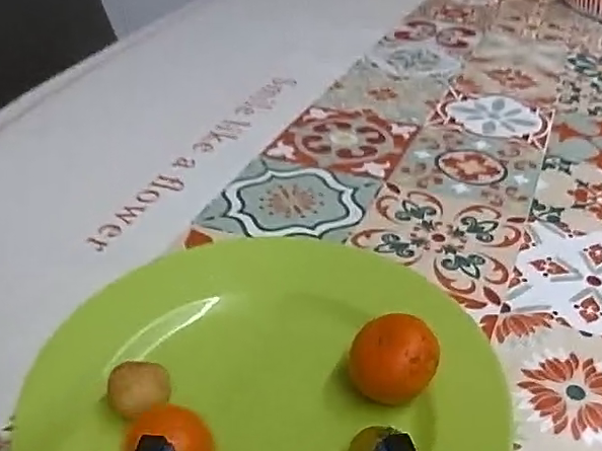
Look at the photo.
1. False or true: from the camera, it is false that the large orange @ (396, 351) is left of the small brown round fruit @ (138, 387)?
true
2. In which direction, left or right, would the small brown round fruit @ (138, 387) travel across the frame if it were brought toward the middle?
right
